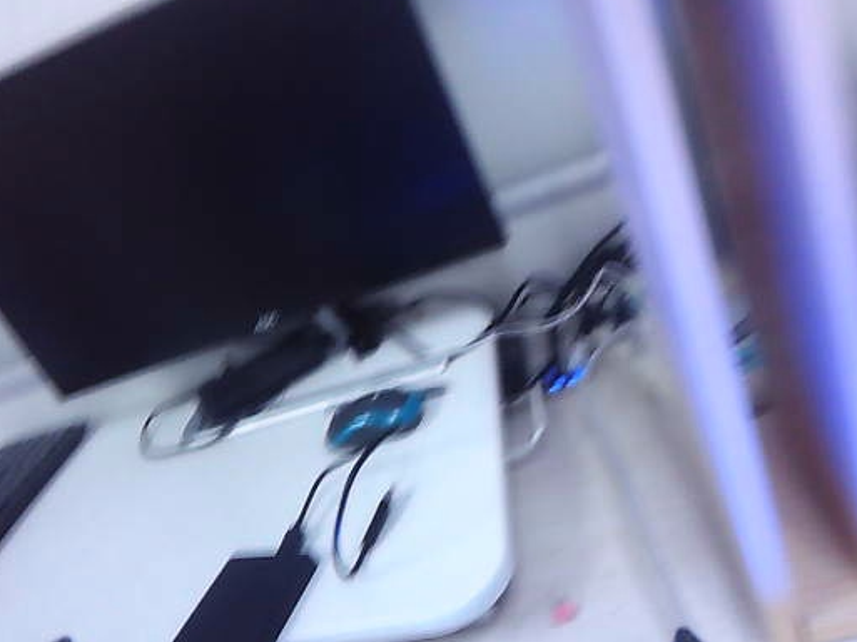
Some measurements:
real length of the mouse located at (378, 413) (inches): 4.5
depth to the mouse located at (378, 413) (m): 0.675
